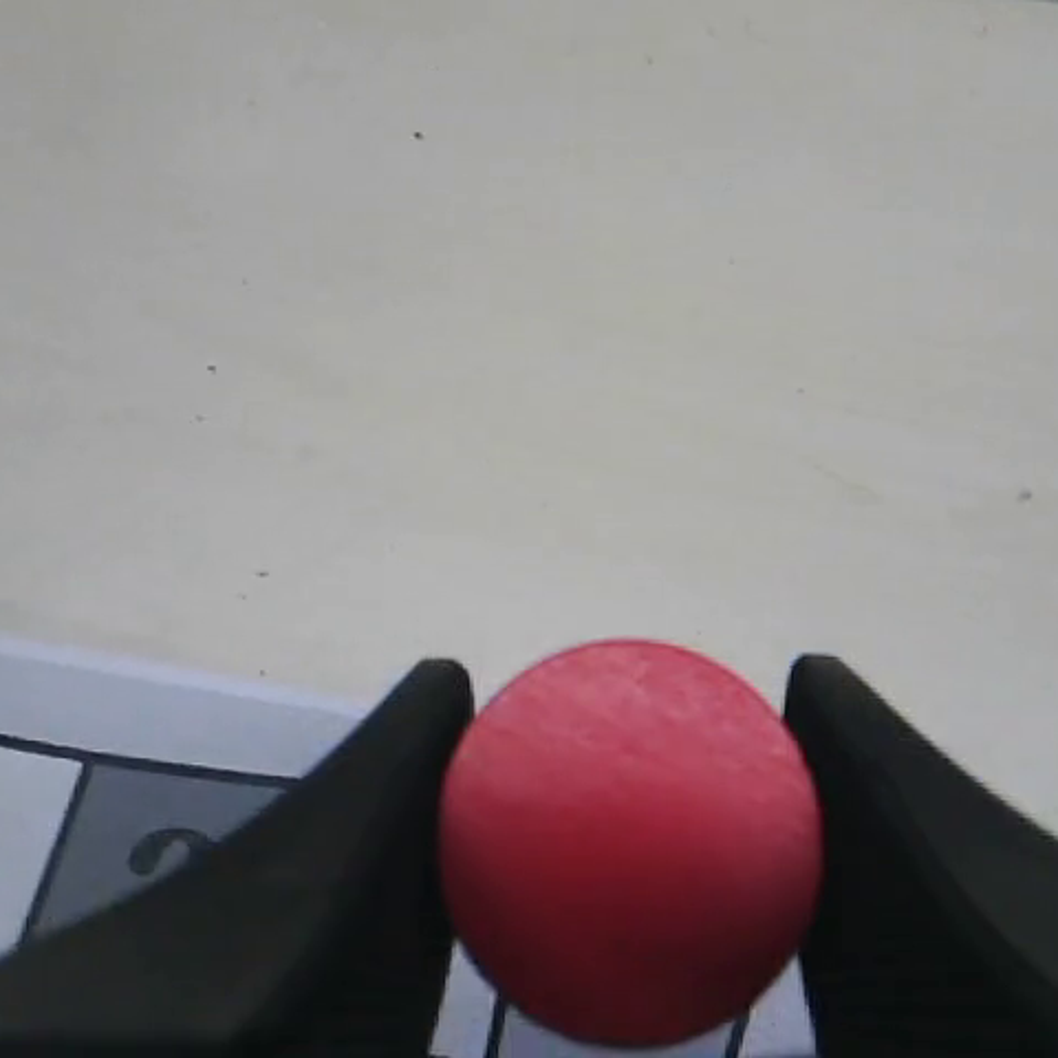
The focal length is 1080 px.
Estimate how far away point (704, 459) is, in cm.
25.1
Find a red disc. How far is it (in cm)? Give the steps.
Pixel: (631, 816)
Endpoints: (441, 844), (821, 844)
Size in pixels = 821 − 441 = 380 px
Real size ≈ 3.3 cm
Depth = focal length × real size / size in pixels = 1080 × 3.3 / 380 = 9.4 cm
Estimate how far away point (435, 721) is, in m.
0.098
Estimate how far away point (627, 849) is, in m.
0.093
